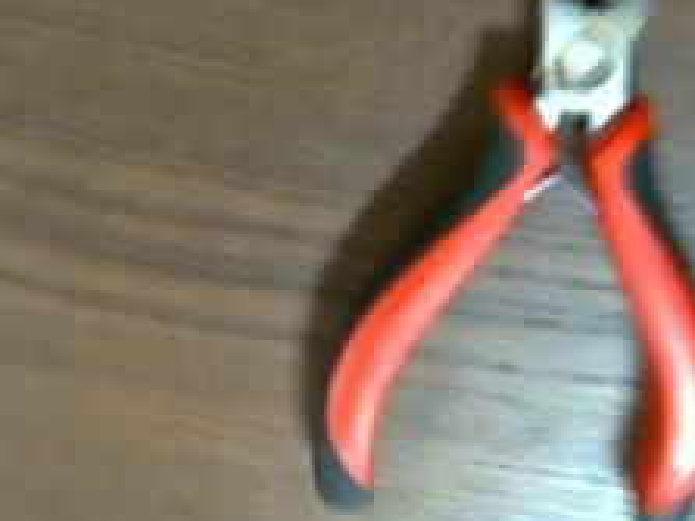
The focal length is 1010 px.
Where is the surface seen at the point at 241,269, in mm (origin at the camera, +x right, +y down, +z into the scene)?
(-19, 2, 180)

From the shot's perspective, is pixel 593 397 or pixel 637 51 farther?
pixel 593 397

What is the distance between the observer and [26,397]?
0.636ft

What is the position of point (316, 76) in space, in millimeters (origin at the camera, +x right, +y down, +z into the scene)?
(-5, -30, 166)

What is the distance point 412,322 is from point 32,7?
81mm

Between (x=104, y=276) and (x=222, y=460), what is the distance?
44mm

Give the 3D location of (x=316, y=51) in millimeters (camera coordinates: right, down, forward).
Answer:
(-5, -34, 164)

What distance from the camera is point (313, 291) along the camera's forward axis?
182mm

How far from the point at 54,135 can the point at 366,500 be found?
0.280 ft

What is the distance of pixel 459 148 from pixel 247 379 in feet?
0.19

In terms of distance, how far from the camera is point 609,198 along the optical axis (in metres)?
0.16

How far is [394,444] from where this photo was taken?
19.5 centimetres

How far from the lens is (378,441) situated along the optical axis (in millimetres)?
195

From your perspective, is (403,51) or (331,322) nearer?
(403,51)

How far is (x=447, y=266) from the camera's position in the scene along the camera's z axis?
0.540 feet

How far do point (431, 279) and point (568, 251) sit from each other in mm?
27

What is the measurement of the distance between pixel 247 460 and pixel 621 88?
99 millimetres

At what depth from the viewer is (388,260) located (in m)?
0.18

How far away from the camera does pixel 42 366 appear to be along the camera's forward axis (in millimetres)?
191

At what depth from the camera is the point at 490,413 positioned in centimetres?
19.1
